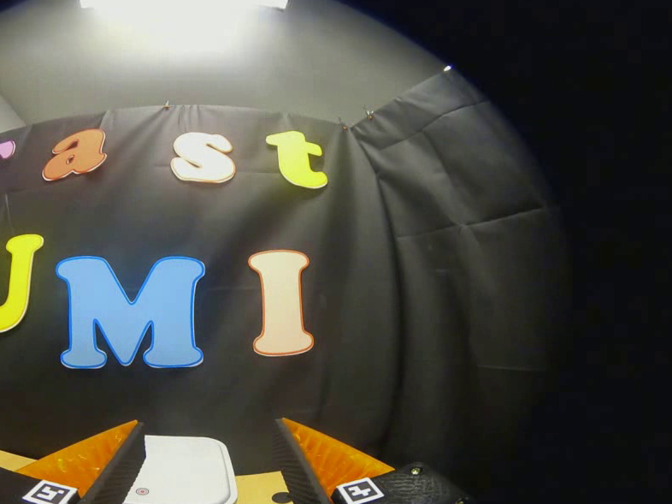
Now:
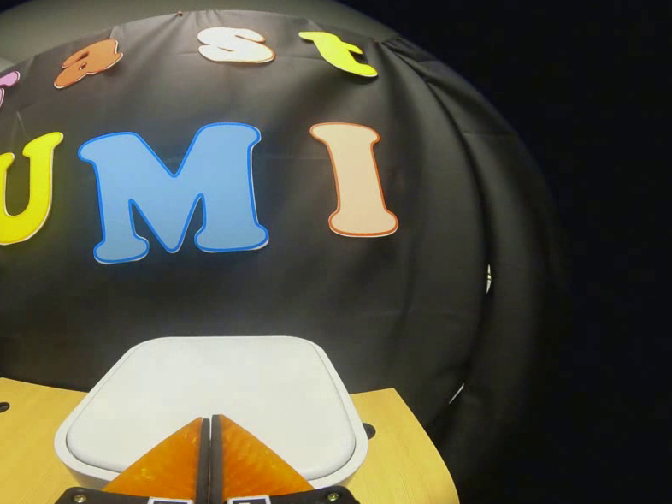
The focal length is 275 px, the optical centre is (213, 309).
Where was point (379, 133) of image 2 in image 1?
[310, 255]
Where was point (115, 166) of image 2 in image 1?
[85, 288]
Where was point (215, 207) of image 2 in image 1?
[162, 332]
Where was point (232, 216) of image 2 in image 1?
[174, 341]
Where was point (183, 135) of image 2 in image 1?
[143, 266]
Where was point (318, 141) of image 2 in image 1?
[253, 271]
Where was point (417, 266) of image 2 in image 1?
[331, 372]
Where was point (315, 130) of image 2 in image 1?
[252, 260]
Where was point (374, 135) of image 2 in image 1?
[305, 260]
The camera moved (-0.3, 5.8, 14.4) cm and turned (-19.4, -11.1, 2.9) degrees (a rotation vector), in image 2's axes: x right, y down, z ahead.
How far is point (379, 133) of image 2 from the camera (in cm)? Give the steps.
In image 1: (310, 255)
Lens distortion: too large to triangulate
Depth ≈ 38.1 cm
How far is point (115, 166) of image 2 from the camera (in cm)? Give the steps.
In image 1: (85, 288)
Lens distortion: too large to triangulate
Depth ≈ 44.0 cm
